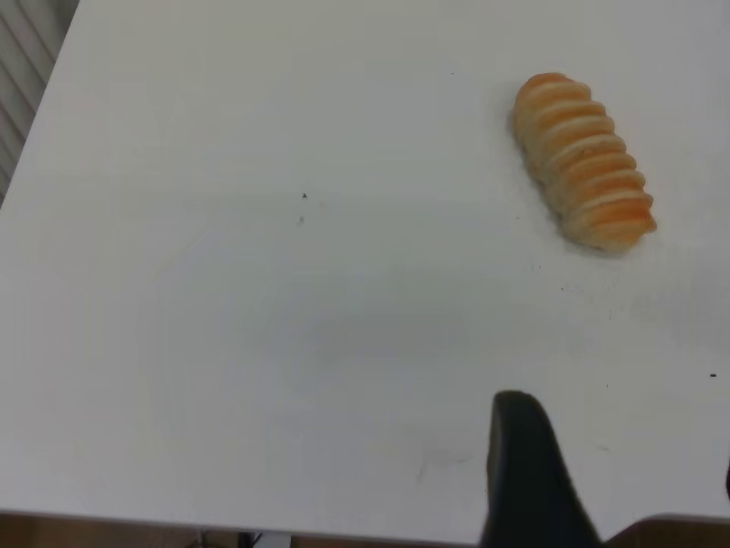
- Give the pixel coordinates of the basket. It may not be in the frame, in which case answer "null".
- null
- What's the spatial distance between the tape seen at <104, 447> and pixel <311, 70>, in mm? It may not be in the frame, in which case answer "null".
- null
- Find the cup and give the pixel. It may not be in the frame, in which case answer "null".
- null
- Point to the bread. It may not be in the frame, in which case answer "null".
- <584, 160>
